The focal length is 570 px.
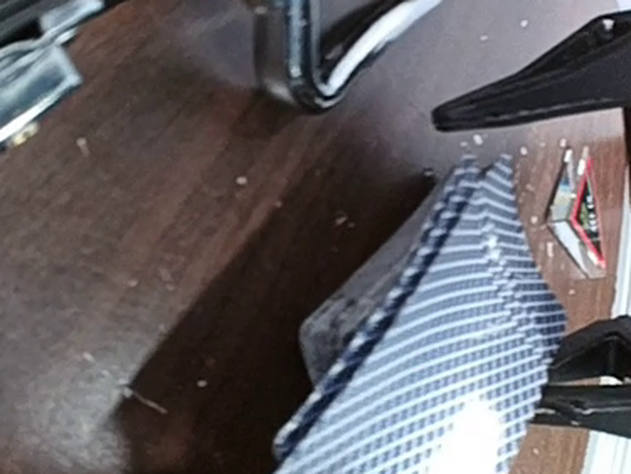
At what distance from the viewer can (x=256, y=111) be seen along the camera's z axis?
0.115 m

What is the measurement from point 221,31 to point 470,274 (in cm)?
7.7

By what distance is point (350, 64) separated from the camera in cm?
12.3

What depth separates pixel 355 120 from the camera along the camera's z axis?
140 mm

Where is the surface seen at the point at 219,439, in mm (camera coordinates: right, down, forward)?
(-18, 37, 99)

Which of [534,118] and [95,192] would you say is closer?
[95,192]

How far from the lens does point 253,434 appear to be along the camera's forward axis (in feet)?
0.343

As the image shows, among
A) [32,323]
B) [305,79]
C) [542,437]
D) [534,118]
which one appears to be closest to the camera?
[32,323]

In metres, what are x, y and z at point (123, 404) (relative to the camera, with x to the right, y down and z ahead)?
(-0.031, 0.027, 0.086)

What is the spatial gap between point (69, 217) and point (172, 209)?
20 millimetres

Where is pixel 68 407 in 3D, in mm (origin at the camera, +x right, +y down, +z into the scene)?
(-38, 26, 78)

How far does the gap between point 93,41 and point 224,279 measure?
4.9 cm

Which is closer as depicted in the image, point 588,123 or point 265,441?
point 265,441

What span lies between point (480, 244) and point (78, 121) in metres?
0.094

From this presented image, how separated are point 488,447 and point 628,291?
0.298 m

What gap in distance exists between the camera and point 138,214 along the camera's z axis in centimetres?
9.2

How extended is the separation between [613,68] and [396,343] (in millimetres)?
80

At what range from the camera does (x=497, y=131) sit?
0.206 metres

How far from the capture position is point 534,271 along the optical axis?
0.498ft

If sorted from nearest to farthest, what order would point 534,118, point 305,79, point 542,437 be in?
point 305,79 < point 534,118 < point 542,437

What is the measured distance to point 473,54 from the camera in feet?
0.655

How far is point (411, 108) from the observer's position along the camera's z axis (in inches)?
6.32

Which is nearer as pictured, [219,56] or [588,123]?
[219,56]
